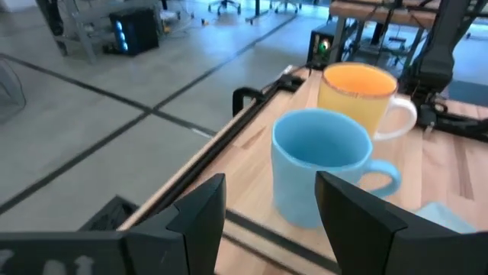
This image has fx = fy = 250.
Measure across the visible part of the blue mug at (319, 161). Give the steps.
Physical span: about 9.5 cm
Endpoints: (273, 182), (370, 140)
Apparent span = sqrt((370 - 273)^2 + (182 - 140)^2) = 106 px
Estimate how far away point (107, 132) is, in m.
1.943
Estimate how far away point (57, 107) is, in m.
2.220
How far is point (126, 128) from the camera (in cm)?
198.1
